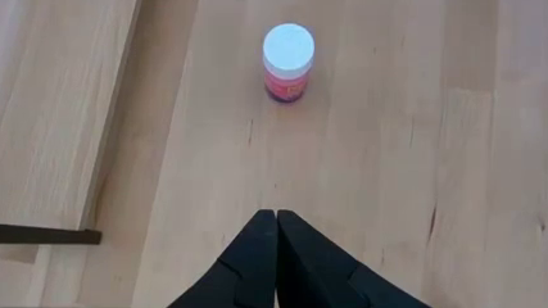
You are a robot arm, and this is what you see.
### Depth of the pink bottle located at (285, 62) from the viewer in inches? Roughly is fine.
12 inches.

### Depth of the point at (7, 214) from the viewer in inches? Roughly is fine.
12 inches.

### Depth of the point at (456, 236) from the viewer in inches? Roughly is fine.
14 inches.

### Depth of the point at (93, 132) from the viewer in inches? Roughly is fine.
13 inches.

### Depth of the point at (270, 239) from the viewer in inches? Roughly is fine.
3 inches.

### Depth of the point at (502, 50) from the viewer in inches? Roughly is fine.
16 inches.

